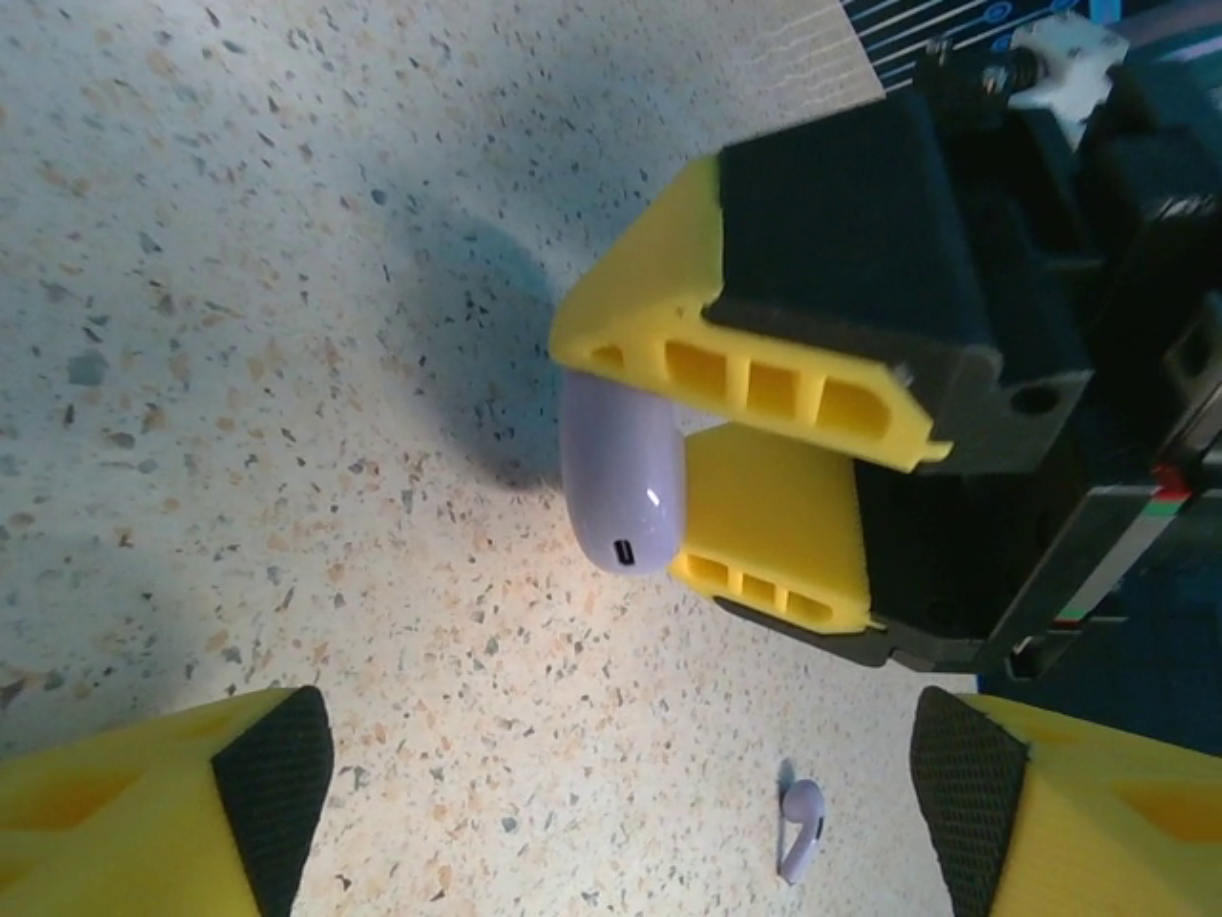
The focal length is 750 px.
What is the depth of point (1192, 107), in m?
0.10
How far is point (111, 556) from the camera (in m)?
0.10
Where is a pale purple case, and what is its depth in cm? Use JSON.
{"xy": [621, 440], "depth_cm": 12.4}
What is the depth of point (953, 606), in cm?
14.3
